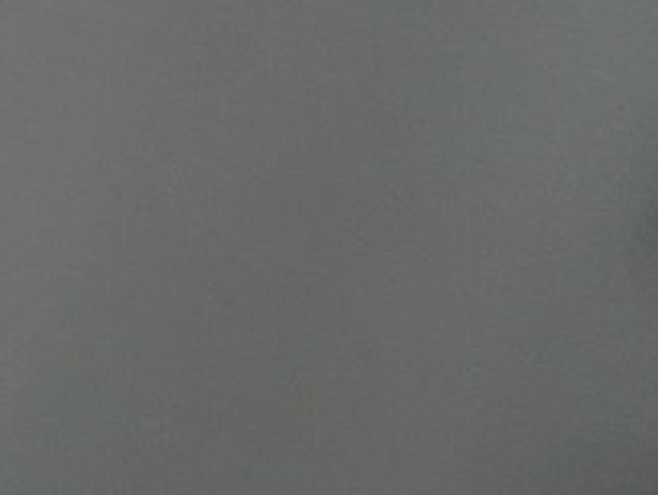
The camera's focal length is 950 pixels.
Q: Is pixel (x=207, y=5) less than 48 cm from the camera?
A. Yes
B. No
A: A
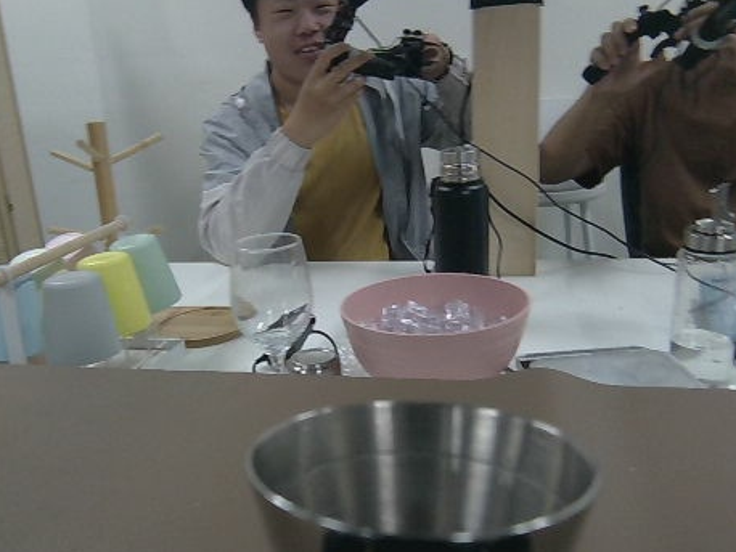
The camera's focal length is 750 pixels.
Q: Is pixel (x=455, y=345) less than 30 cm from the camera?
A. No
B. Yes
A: A
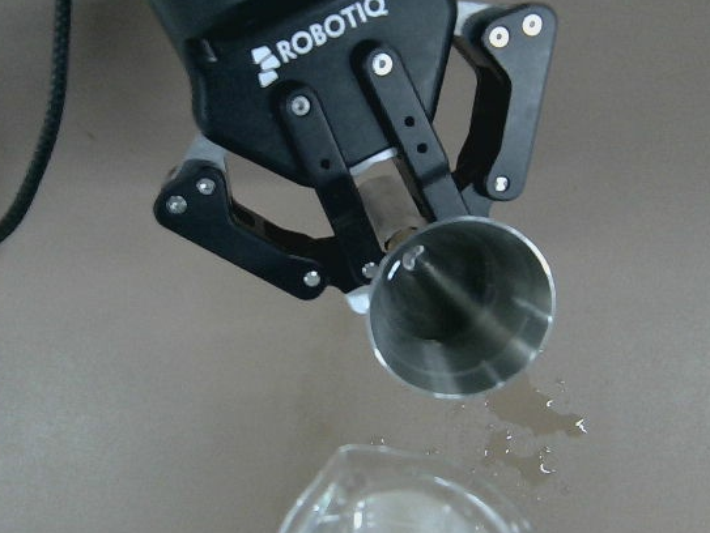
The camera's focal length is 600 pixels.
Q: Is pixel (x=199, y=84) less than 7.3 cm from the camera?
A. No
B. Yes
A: A
